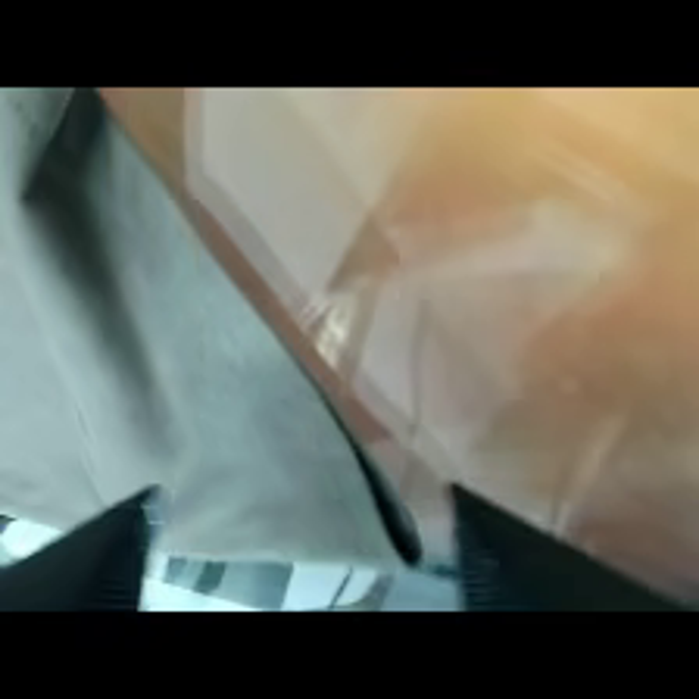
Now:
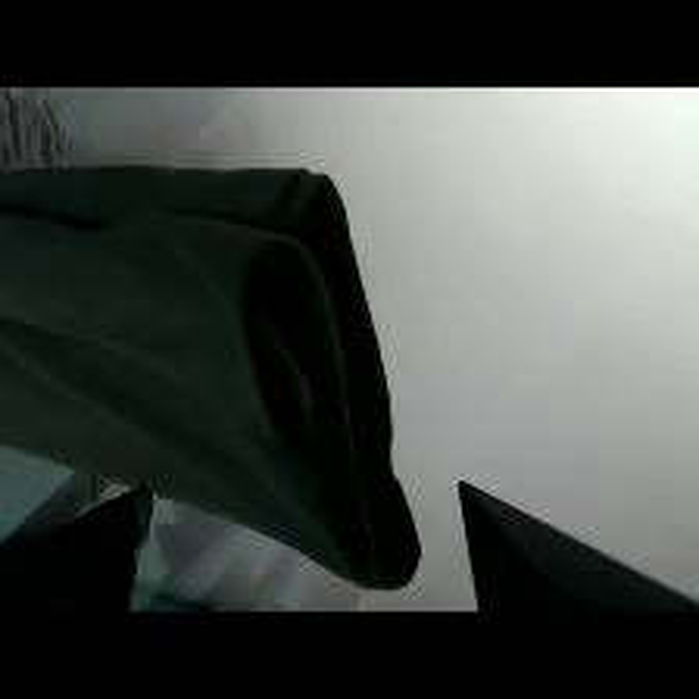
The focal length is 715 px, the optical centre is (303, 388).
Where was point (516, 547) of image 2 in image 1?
on the gripper
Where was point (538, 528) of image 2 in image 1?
on the gripper
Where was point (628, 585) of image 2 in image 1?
on the gripper
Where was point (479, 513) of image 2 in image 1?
on the gripper
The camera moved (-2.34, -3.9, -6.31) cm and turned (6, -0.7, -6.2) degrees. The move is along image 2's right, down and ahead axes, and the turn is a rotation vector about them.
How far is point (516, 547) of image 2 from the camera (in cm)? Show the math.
Match in image 1: it moves with the camera, so can't triangulate
Depth: about 15.2 cm
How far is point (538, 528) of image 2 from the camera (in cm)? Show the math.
Match in image 1: it moves with the camera, so can't triangulate
Depth: about 16.2 cm
